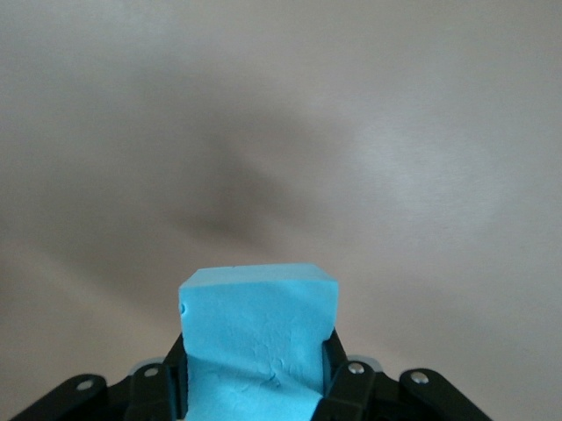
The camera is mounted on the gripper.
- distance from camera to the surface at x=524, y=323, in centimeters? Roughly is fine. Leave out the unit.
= 34
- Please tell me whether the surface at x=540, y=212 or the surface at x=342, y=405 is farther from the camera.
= surface at x=540, y=212
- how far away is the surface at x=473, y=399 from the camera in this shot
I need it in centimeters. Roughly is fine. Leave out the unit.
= 36
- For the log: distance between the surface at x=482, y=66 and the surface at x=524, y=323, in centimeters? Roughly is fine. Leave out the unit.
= 25
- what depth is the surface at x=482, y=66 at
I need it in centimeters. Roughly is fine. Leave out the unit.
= 29
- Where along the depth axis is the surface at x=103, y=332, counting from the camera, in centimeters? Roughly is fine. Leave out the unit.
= 40
